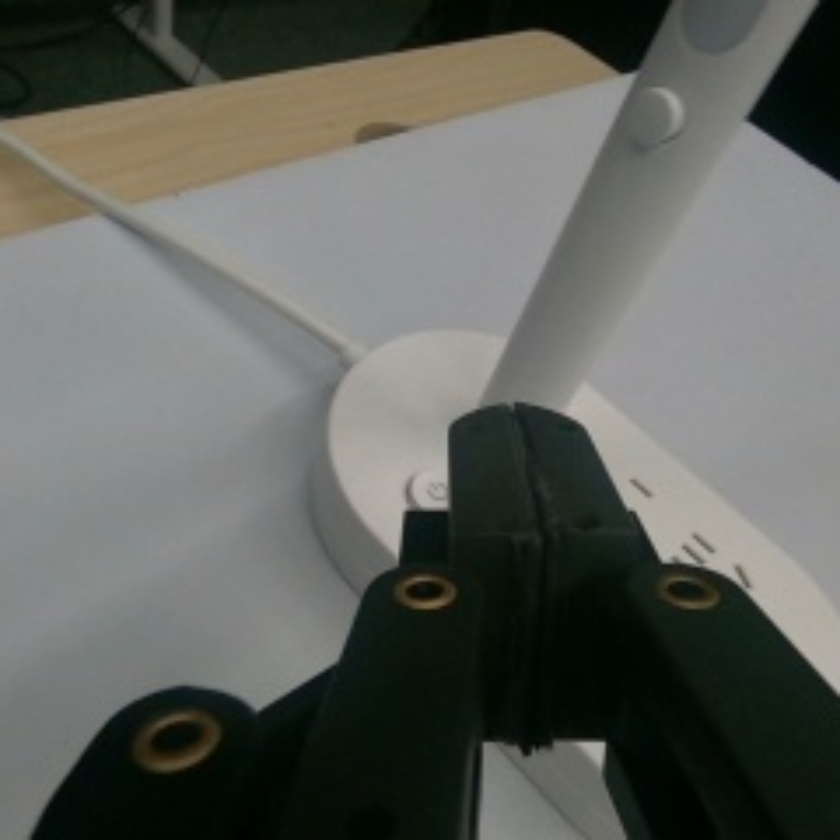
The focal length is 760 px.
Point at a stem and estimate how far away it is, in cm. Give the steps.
Location: (628, 211)
Opposite edges: (593, 164), (679, 217)
Size in the image = sqrt((679 - 593)^2 + (217 - 164)^2) = 101 px
True size: about 2.0 cm
Distance from the camera = focal length * true size / size in the image = 760 * 2.0 / 101 = 15.0 cm
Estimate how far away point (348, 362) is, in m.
0.25
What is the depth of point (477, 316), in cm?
30.8
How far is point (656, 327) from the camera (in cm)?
33.8
